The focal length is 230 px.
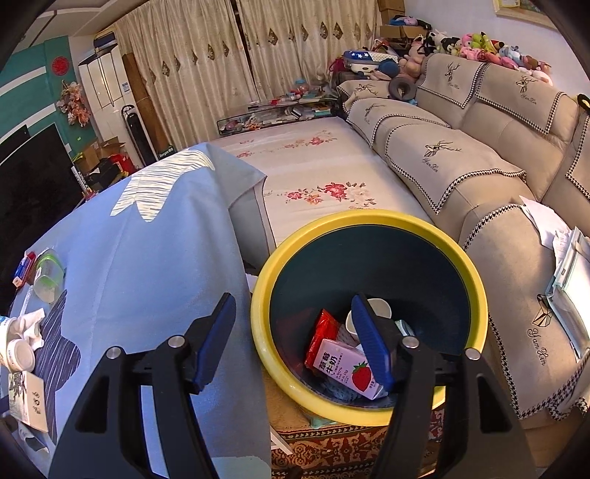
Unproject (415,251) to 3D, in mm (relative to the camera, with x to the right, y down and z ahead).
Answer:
(152, 12, 251)

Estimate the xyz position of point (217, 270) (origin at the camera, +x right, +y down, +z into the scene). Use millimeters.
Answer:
(-70, 27, 203)

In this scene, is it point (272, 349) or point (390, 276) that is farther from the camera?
point (390, 276)

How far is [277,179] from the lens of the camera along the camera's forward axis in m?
1.28

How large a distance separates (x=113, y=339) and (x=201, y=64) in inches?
109.17

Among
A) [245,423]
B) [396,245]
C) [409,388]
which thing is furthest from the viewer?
[396,245]

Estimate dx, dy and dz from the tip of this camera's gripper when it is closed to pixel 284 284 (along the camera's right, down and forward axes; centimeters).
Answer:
(-1.0, 1.1, 12.0)

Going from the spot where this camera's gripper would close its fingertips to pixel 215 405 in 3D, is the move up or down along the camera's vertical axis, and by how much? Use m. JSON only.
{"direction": "down", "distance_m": 0.067}

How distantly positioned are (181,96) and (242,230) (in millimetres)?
2522

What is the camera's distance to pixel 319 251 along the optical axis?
278mm

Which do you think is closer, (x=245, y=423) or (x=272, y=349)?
(x=245, y=423)

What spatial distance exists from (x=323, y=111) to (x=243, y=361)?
235.4cm

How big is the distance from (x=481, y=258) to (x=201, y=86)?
283.4 cm

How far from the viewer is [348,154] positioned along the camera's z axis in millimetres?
1389

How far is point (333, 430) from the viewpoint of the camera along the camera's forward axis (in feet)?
1.80

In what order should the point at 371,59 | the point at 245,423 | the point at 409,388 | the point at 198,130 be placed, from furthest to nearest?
the point at 198,130
the point at 371,59
the point at 245,423
the point at 409,388

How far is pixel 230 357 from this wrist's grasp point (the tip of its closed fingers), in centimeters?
7.1

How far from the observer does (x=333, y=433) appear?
54.2 centimetres

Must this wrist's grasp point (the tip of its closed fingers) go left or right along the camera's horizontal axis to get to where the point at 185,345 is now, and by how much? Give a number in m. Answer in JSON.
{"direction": "left", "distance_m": 0.041}

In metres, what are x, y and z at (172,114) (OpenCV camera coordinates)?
(-1.434, -1.516, 2.123)

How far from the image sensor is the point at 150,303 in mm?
165

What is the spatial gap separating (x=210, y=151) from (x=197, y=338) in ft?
1.15

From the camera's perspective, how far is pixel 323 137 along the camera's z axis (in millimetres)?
1653

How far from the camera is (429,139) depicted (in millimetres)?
825

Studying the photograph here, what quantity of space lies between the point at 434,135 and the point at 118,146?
262.6 centimetres

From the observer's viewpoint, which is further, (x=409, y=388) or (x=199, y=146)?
(x=199, y=146)

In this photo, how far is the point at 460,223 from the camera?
625 millimetres
